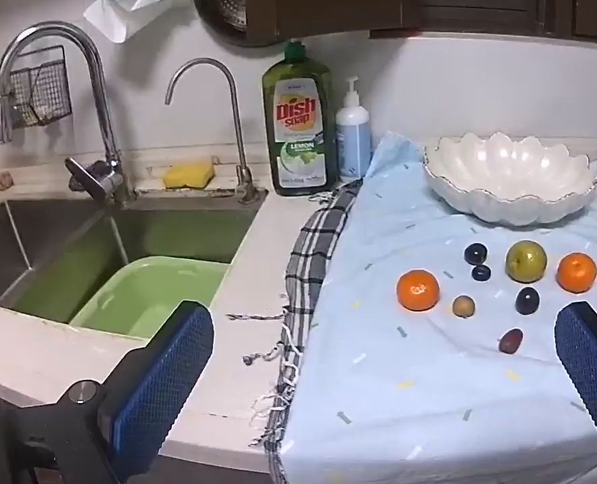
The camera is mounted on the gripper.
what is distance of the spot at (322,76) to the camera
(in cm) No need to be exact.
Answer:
60 cm
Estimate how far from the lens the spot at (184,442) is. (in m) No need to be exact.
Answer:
0.31 m
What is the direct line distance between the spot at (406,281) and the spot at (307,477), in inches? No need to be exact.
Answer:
9 in
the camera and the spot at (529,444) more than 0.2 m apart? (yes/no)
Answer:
Yes
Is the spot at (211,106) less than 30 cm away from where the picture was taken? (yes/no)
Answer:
No
